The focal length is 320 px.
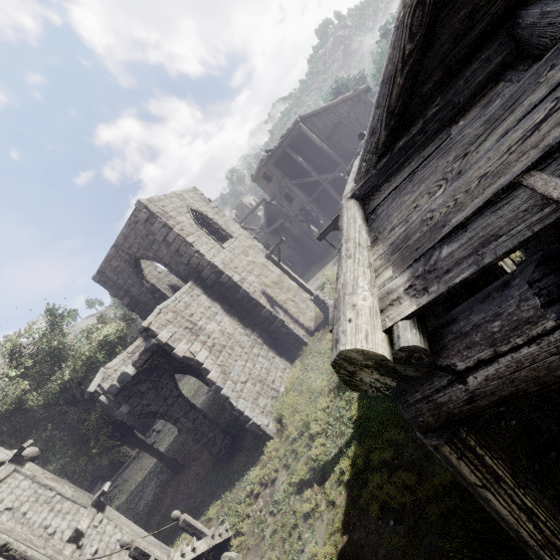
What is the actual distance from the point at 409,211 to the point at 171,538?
1661 centimetres

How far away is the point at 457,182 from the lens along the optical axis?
2186 millimetres

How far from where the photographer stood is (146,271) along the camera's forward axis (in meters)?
21.4

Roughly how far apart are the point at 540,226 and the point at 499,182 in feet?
1.58

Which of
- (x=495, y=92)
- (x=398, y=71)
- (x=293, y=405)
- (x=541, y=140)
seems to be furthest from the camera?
(x=293, y=405)

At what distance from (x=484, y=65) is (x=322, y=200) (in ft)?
98.1

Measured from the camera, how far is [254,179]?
30.9m

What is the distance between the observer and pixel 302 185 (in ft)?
105

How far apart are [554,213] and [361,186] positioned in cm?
234

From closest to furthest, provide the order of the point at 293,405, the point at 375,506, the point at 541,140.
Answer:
the point at 541,140 < the point at 375,506 < the point at 293,405

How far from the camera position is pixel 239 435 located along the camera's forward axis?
1558 centimetres

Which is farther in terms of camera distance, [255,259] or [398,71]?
[255,259]

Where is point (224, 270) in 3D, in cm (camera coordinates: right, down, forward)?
(-290, -54, 1678)

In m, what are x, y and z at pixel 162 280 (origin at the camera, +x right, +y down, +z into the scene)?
(-7.87, -0.02, 21.81)

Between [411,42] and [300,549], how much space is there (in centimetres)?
1049

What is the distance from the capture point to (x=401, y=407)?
82.0 inches

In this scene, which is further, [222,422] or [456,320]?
[222,422]

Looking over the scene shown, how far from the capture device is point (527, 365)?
61.7 inches

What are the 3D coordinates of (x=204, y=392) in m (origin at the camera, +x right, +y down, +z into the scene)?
(-6.24, 9.29, 26.88)

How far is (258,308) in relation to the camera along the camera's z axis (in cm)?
1709

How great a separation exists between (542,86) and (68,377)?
58.1 ft

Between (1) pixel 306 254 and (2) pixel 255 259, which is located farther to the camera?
(1) pixel 306 254

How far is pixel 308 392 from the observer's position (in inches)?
550
